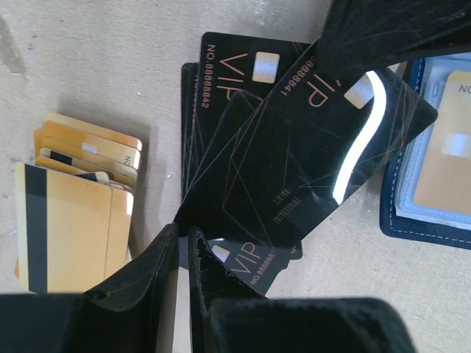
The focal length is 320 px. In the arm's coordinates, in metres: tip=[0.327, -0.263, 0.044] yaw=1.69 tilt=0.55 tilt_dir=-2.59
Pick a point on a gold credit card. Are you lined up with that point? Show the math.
Gold credit card: at (462, 179)
Where the gripper would land: (199, 203)
Gap right in the image ≈ 0.113 m
Gap up in the image ≈ 0.032 m
Image right, in the arm's axes = (cos(yaw), sin(yaw)) = (cos(1.69), sin(1.69)) = (-0.119, 0.993)
Image up, in the arm's axes = (-sin(yaw), cos(yaw)) = (-0.993, -0.119)
Move = gap right * image right + gap up * image up = 0.113 * (-0.119, 0.993) + 0.032 * (-0.993, -0.119) = (-0.045, 0.108) m
Goal = tip + move = (0.327, -0.263) + (-0.045, 0.108) = (0.282, -0.155) m
Length of the move = sqrt((-0.045)^2 + 0.108^2) = 0.117 m
Lined up (within 0.02 m)? 0.117 >= 0.02, so no
